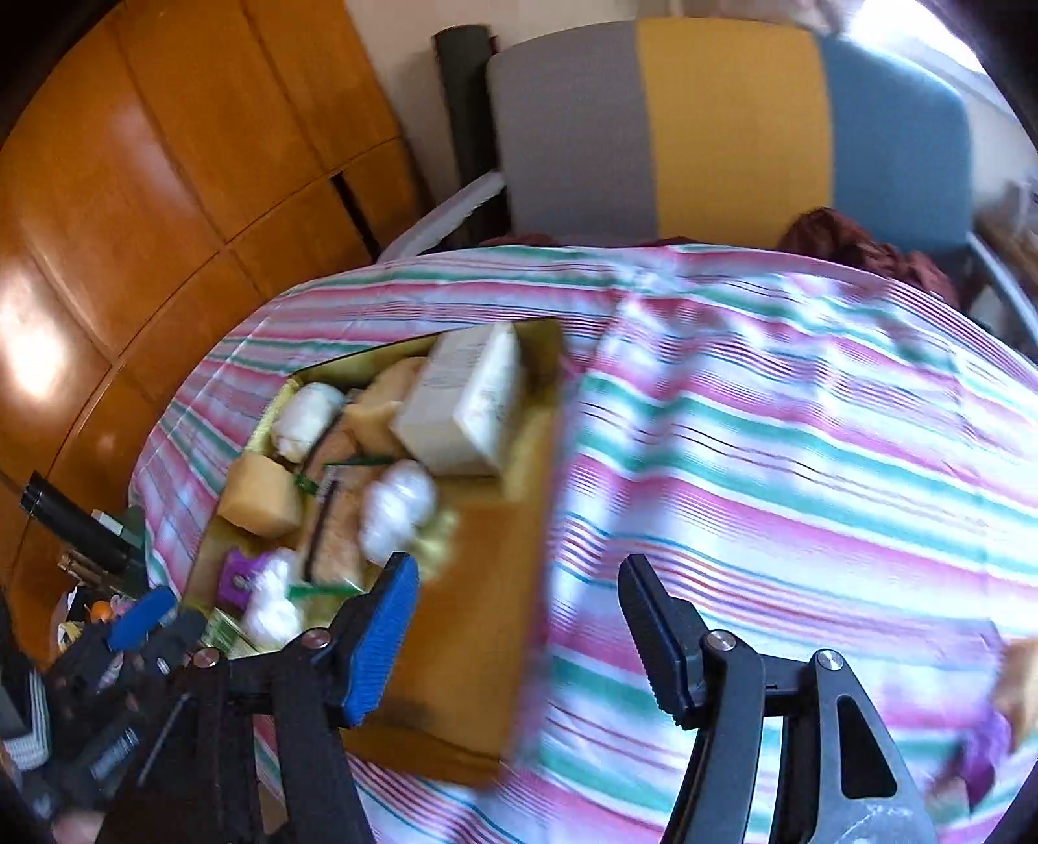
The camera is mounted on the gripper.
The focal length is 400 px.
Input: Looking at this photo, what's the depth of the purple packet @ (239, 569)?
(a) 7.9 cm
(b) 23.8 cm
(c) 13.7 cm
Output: (b) 23.8 cm
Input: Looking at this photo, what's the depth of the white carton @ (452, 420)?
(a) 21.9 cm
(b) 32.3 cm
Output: (a) 21.9 cm
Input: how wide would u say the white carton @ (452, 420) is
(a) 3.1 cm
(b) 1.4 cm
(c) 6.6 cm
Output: (c) 6.6 cm
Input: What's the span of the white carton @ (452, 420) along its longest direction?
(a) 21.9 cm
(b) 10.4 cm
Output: (b) 10.4 cm
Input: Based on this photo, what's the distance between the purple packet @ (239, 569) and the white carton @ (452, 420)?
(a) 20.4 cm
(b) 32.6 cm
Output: (a) 20.4 cm
